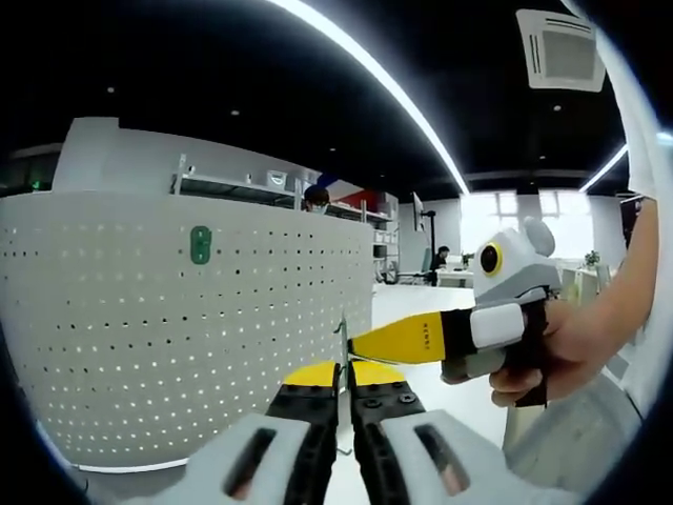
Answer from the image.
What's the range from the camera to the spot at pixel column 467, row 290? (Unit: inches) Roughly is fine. Close to 62 inches.
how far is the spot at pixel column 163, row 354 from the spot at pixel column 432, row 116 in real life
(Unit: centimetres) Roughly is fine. That's roughly 332 centimetres.
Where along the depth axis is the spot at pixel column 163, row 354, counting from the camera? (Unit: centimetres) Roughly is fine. Roughly 18 centimetres.
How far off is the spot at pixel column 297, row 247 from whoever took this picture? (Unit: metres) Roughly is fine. The spot at pixel column 297, row 247 sits about 0.34 metres away.
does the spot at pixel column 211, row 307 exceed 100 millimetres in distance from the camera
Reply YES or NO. YES.
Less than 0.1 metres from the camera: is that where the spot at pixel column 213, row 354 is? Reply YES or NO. NO.
